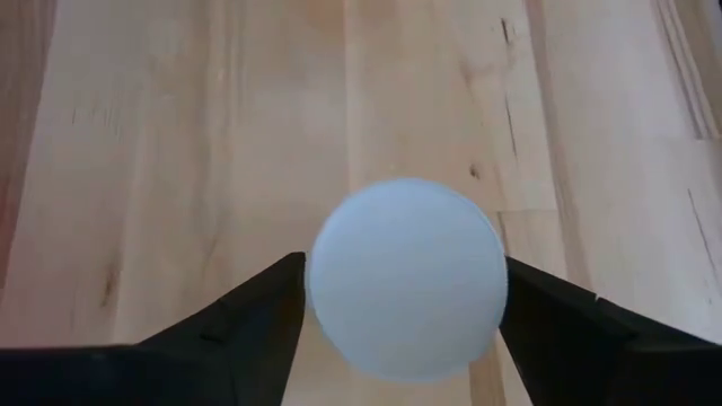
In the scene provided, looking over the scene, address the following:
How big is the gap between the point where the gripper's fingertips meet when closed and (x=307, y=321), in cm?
5.4

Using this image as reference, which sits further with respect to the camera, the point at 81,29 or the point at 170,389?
the point at 81,29

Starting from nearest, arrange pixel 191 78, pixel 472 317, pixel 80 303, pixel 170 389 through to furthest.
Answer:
pixel 170 389
pixel 472 317
pixel 80 303
pixel 191 78

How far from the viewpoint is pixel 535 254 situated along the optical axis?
14.9cm

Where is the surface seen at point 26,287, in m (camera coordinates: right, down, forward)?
(-0.133, 0.032, 0.141)

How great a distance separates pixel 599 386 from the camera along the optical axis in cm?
6.2

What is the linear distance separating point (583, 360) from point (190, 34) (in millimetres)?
193

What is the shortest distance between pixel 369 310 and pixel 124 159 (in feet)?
0.441

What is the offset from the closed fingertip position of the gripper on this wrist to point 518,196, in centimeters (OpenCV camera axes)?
(5.3, -2.1, 4.5)

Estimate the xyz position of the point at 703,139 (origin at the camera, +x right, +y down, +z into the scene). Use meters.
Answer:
(0.150, -0.029, 0.162)

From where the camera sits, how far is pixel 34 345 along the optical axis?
0.447 feet

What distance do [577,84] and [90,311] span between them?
0.227 metres

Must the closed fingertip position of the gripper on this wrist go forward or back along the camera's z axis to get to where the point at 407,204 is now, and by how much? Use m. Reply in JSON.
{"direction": "back", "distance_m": 0.025}

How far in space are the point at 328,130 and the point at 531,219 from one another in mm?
94

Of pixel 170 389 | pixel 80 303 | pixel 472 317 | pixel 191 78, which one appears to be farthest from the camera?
pixel 191 78

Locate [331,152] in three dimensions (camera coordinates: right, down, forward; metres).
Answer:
(-0.016, -0.022, 0.157)

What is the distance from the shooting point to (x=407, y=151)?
6.23 inches

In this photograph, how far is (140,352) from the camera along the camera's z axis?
4.0cm

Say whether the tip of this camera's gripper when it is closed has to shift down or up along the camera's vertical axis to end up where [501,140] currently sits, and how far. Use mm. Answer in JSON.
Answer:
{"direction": "up", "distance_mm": 46}

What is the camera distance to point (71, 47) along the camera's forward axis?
6.53 inches

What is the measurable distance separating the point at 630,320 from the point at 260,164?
13.5 centimetres

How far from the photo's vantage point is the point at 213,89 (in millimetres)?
163

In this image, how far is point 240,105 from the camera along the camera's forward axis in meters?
0.161

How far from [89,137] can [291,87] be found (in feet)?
0.293

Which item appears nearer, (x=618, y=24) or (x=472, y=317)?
(x=472, y=317)

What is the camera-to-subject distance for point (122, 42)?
0.167 m

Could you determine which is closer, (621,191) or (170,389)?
(170,389)
